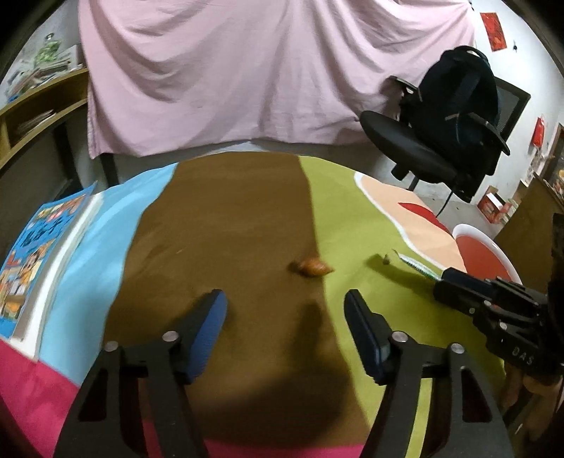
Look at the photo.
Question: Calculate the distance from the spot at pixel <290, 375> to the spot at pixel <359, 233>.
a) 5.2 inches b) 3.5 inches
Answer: a) 5.2 inches

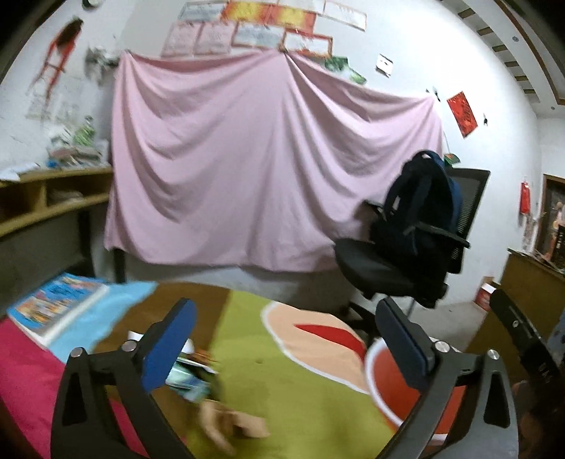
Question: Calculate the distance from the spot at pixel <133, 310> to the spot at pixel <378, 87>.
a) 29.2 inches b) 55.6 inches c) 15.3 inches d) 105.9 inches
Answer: b) 55.6 inches

